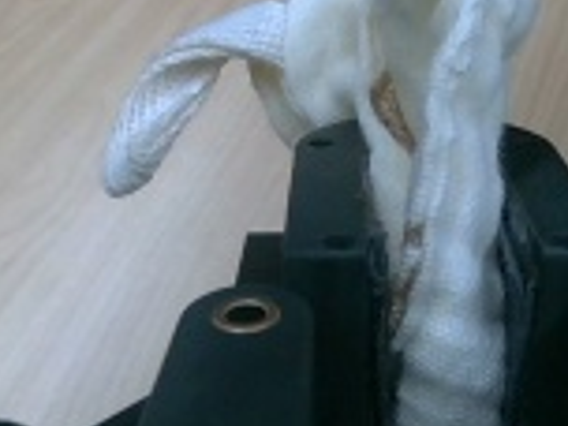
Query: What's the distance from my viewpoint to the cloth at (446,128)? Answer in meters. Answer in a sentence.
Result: Seen from the camera, the cloth at (446,128) lies at a depth of 0.092 meters.
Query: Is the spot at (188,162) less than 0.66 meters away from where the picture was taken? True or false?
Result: true
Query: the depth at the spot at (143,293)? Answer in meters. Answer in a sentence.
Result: The depth at the spot at (143,293) is 0.306 meters.
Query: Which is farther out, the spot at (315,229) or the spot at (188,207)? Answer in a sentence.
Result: In terms of distance to the camera, between the spot at (315,229) and the spot at (188,207) the larger belongs to the spot at (188,207).
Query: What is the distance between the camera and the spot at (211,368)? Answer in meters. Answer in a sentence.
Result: The spot at (211,368) appears at a camera distance of 0.070 meters.
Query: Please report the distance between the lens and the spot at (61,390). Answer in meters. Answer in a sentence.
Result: Relative to the camera, the spot at (61,390) sits at a depth of 0.289 meters.
